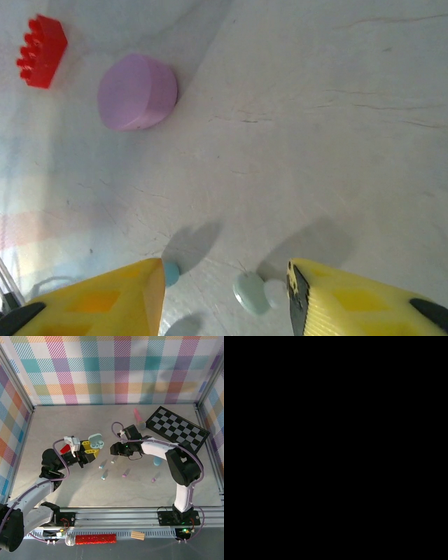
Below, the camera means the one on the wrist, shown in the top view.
Query: will need to grip the red brick at column 42, row 51, how wide is it
I need it in centimetres. Reply in plain English.
Result: The span of the red brick at column 42, row 51 from edge to edge is 3.9 centimeters.
Query: Find the distance between the purple case at column 136, row 92 and the blue earbud at column 171, row 272. I need it in centimetres. Reply in plain English.
Result: The real-world distance between the purple case at column 136, row 92 and the blue earbud at column 171, row 272 is approximately 11.2 centimeters.
Query: Range to the loose mint earbud at column 250, row 293, in centimetres? Reply in plain English.
Result: In camera coordinates, the loose mint earbud at column 250, row 293 has a depth of 13.3 centimeters.
Query: how long is the thing, the red brick at column 42, row 51
I need it in centimetres. Reply in plain English.
Result: Physically, the red brick at column 42, row 51 is about 7.0 centimeters in length.
